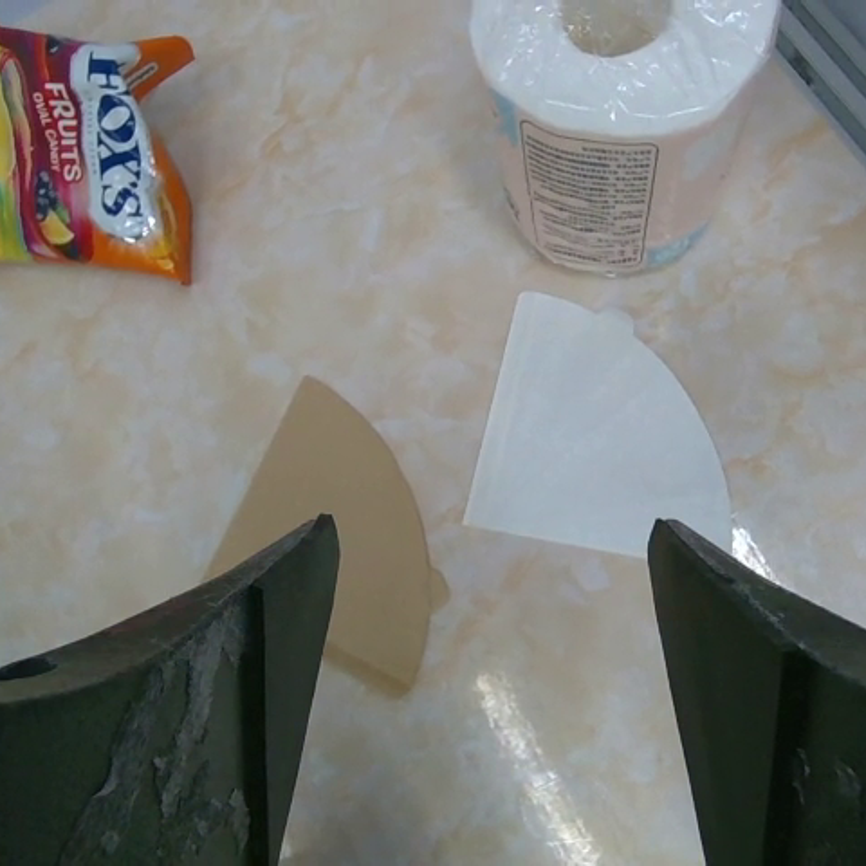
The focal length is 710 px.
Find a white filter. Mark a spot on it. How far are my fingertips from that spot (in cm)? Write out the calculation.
Where the fingertips would meet: pixel (492, 535), depth ≈ 14.9 cm
White filter: pixel (596, 442), depth ≈ 32.2 cm
Forward = object depth − fingertip depth = 32.2 − 14.9 = 17.3 cm
Right of the fingertips ≈ 4.3 cm
Down from the fingertips ≈ -1.8 cm
Distance = √(forward² + right² + down²) = √(17.3² + 4.3² + (-1.8)²) = 17.9 cm
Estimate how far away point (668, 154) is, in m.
0.24
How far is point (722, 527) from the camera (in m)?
0.31
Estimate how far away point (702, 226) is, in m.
0.32
